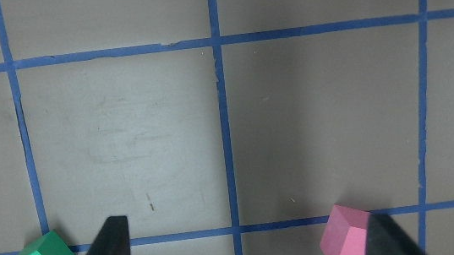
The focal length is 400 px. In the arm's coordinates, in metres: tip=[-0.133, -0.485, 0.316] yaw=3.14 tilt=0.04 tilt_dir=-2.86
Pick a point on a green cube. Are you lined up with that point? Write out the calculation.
Green cube: pixel (47, 252)
Going straight down, the gripper lands at: (223, 107)
Offset right in the picture ~ -0.210 m
Offset up in the picture ~ -0.162 m
Picture right, in the arm's axes = (cos(yaw), sin(yaw)) = (cos(3.14), sin(3.14)) = (-1.000, 0.002)
Picture up, in the arm's axes = (-sin(yaw), cos(yaw)) = (-0.002, -1.000)
Move = offset right * picture right + offset up * picture up = -0.210 * (-1.000, 0.002) + (-0.162) * (-0.002, -1.000) = (0.210, 0.162) m
Goal = tip + move = (-0.133, -0.485) + (0.210, 0.162) = (0.077, -0.323) m
Length of the move = sqrt(0.210**2 + 0.162**2) = 0.265 m
Lined up (within 0.02 m)? 0.265 >= 0.02, so no
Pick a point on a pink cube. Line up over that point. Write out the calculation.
Pink cube: pixel (342, 245)
Going straight down, the gripper lands at: (223, 107)
Offset right in the picture ~ 0.131 m
Offset up in the picture ~ -0.153 m
Picture right, in the arm's axes = (cos(yaw), sin(yaw)) = (cos(3.14), sin(3.14)) = (-1.000, 0.002)
Picture up, in the arm's axes = (-sin(yaw), cos(yaw)) = (-0.002, -1.000)
Move = offset right * picture right + offset up * picture up = 0.131 * (-1.000, 0.002) + (-0.153) * (-0.002, -1.000) = (-0.131, 0.153) m
Goal = tip + move = (-0.133, -0.485) + (-0.131, 0.153) = (-0.264, -0.332) m
Length of the move = sqrt((-0.131)**2 + 0.153**2) = 0.201 m
Lined up before the move (within 0.02 m)? 0.201 >= 0.02, so no
